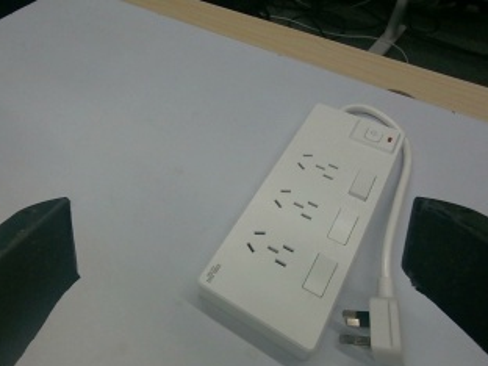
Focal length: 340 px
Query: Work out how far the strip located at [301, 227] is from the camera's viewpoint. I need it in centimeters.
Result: 25.2
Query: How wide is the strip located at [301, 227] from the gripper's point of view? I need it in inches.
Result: 3.3
